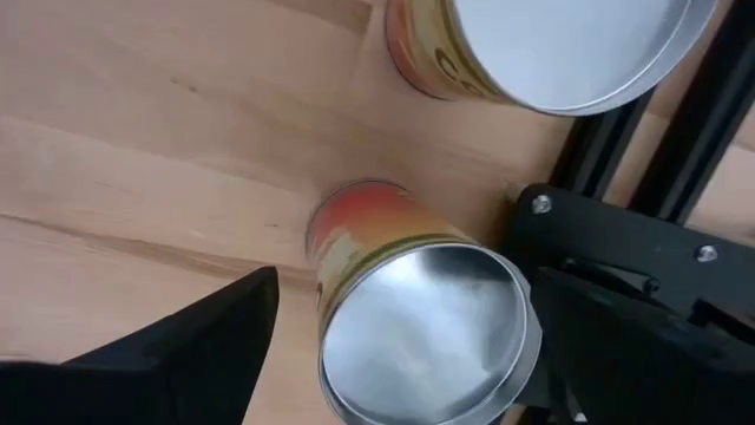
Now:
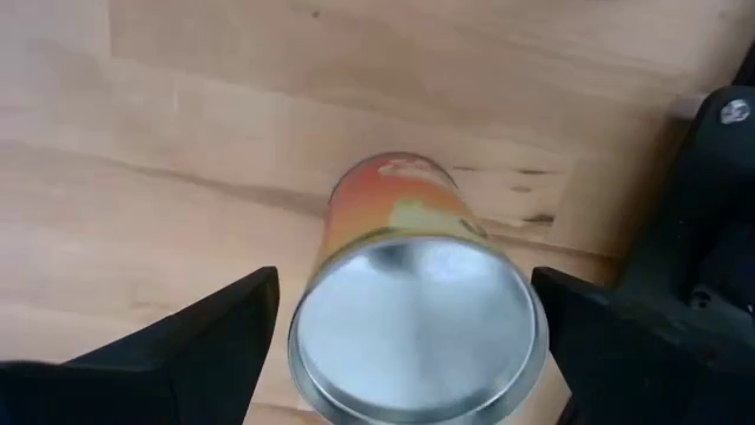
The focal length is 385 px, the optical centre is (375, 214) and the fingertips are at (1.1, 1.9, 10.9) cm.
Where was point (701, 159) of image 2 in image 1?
[522, 239]
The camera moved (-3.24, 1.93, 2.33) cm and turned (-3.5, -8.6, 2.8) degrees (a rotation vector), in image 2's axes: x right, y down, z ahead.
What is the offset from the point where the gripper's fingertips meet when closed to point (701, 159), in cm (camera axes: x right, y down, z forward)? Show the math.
Match in image 1: (522, 239)
Lens distortion: small
Without the rotation = (522, 239) rotated by (3.5, 8.6, -2.8) degrees = (593, 207)
Shift in x = 593 - 701 = -108 px
Pixels from centre = 593 - 375 = 218 px
Depth = (focal length · move right - pixels from centre · move ahead) / shift = (385 · (-3.24) - 218 · 2.33) / (-108) = (-1247.4 - 507.94) / (-108) = -1755.34 / (-108) = 16.3 cm
Right of the camera ≈ 14.0 cm
Down from the camera ≈ -2.3 cm
Offset = (right, down, depth) - fingertips = (14.0, -2.3, 16.3) - (1.1, 1.9, 10.9) = (12.9, -4.2, 5.4) cm
Between the fingers? no
